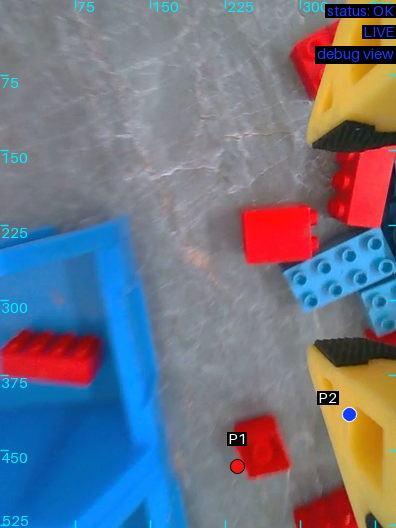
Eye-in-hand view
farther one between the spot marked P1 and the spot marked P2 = the spot marked P1
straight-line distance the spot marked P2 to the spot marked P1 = 0.27 metres
